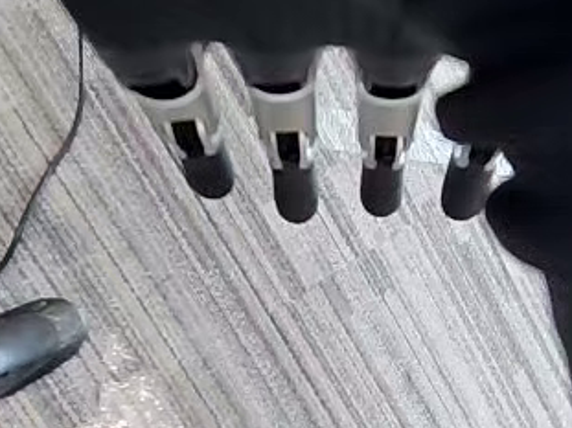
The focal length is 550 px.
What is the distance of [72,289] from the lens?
55.7 cm

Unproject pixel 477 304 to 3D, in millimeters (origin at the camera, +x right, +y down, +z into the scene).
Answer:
(273, 128, 757)

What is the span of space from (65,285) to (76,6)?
0.510m

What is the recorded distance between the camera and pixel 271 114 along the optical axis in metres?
0.143

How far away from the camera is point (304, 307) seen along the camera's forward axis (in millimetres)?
648

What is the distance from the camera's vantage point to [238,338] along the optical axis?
1.991ft

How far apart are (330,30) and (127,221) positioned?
1.769 ft

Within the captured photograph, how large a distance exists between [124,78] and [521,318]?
2.587 ft

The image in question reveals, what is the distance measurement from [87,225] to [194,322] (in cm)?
14.3

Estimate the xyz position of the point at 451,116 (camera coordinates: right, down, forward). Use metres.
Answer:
(0.020, -0.012, 0.068)

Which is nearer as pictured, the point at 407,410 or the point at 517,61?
the point at 517,61

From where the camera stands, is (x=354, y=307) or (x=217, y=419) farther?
(x=354, y=307)

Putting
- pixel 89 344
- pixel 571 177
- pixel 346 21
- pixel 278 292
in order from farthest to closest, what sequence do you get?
pixel 278 292, pixel 89 344, pixel 346 21, pixel 571 177

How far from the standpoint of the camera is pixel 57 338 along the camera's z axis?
0.485m

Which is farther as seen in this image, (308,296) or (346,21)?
(308,296)

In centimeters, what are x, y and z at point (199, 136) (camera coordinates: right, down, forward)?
(-2.2, -1.9, 14.9)

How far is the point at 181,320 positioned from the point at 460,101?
55.3cm

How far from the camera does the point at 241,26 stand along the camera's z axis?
88 millimetres

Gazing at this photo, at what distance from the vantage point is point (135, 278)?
582mm

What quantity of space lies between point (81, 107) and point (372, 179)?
0.508m

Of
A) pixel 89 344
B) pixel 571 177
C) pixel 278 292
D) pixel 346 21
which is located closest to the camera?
pixel 571 177

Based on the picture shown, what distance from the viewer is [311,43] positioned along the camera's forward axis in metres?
0.090

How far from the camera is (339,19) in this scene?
0.081m
